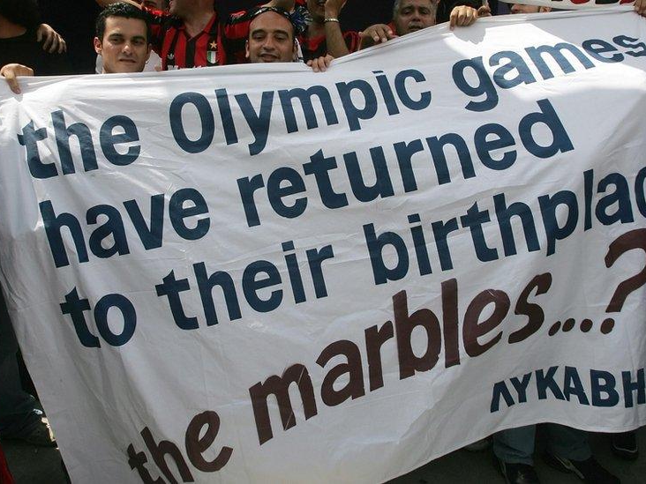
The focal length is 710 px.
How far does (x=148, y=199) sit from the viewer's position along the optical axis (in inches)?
99.5

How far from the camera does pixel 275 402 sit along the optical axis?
2.52 meters

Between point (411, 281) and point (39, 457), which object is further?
point (39, 457)

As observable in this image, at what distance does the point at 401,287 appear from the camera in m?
2.66

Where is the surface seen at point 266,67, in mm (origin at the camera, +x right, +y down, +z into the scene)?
(-230, -704, 2837)

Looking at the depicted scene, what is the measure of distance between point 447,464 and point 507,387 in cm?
69

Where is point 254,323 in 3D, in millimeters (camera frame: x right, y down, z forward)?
(-244, 293, 2512)

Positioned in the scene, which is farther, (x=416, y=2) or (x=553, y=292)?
(x=416, y=2)

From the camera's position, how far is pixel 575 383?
2.84m

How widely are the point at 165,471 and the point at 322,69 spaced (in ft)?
5.47

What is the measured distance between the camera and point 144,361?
243 cm

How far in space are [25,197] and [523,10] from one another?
2.89 meters

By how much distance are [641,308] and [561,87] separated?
94 centimetres

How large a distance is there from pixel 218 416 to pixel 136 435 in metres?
0.29

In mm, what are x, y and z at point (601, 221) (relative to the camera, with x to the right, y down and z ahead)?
(1096, -80, 2806)

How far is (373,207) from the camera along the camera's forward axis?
268 centimetres

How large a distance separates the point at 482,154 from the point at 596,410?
1.12m

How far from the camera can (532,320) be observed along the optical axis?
2.77m

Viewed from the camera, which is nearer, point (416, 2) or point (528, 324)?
point (528, 324)

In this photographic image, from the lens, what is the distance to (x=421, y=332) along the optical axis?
266 centimetres

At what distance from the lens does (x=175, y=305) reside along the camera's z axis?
2461 millimetres
